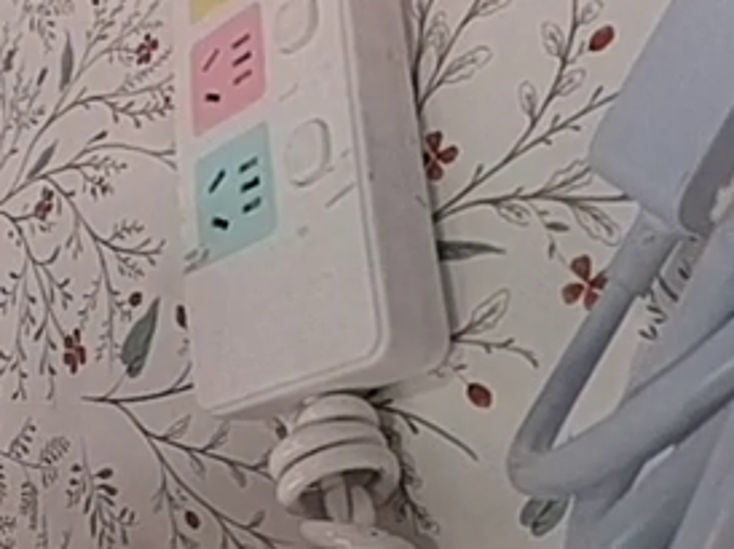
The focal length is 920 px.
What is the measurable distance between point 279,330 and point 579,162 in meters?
0.090

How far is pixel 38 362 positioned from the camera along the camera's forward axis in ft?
1.296

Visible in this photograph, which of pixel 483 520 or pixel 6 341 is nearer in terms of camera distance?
pixel 483 520

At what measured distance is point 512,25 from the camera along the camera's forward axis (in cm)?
24.7

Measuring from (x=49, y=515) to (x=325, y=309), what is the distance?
0.216m

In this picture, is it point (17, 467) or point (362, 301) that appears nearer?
point (362, 301)

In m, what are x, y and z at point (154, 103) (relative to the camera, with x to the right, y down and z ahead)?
(-0.086, -0.069, 0.358)

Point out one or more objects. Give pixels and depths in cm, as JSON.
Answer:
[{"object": "white power strip", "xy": [274, 103], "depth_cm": 25.9}]

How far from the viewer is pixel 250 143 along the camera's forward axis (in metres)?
0.264

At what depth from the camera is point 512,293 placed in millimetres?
235

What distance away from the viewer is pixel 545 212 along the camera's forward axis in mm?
232

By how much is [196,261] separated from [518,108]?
0.104 m

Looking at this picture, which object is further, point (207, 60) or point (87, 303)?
point (87, 303)

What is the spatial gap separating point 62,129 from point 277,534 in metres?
0.223

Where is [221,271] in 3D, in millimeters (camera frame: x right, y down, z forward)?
(-43, -1, 265)

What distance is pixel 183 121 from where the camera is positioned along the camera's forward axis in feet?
0.951

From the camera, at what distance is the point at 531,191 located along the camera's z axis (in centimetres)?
23.5

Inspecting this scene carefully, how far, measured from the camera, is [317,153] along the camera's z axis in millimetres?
242
